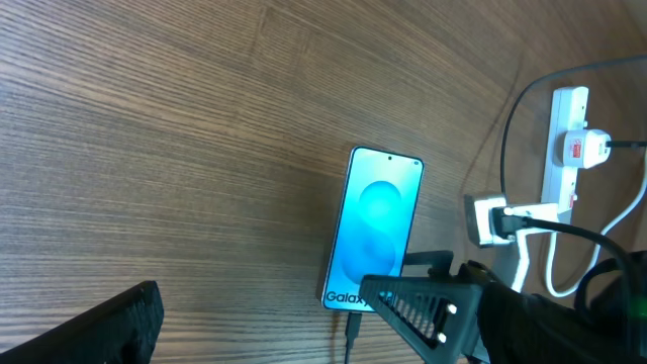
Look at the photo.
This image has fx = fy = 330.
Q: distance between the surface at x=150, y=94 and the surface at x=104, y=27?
0.041 m
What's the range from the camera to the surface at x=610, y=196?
0.613 m
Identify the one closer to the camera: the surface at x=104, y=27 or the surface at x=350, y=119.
The surface at x=104, y=27
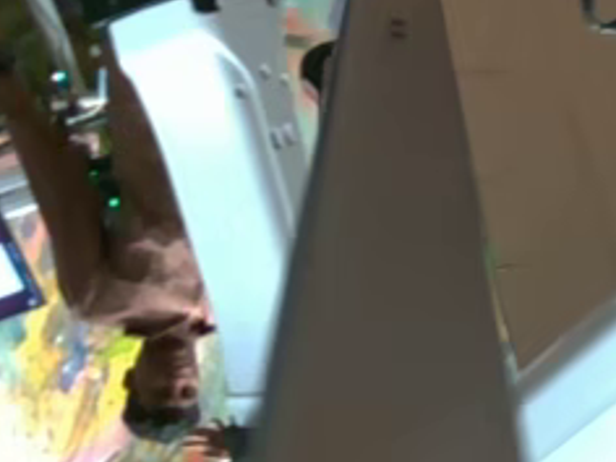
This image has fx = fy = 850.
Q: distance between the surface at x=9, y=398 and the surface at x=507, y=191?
2.551 m
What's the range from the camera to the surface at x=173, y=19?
0.355 m
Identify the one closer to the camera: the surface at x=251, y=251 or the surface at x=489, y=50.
The surface at x=251, y=251
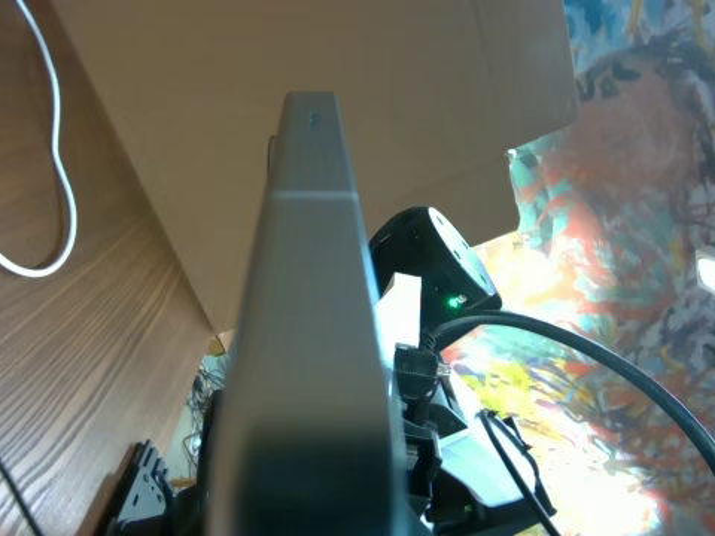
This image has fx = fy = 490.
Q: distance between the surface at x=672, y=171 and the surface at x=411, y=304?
2.764 m
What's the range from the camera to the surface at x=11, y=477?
0.410 m
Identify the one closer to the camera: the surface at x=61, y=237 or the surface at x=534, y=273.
The surface at x=61, y=237
